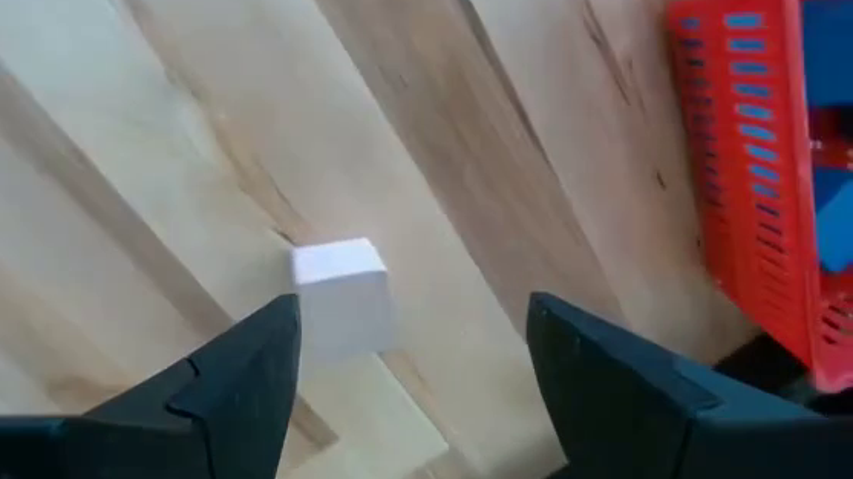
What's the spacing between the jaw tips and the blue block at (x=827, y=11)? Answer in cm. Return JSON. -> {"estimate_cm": 17.5}
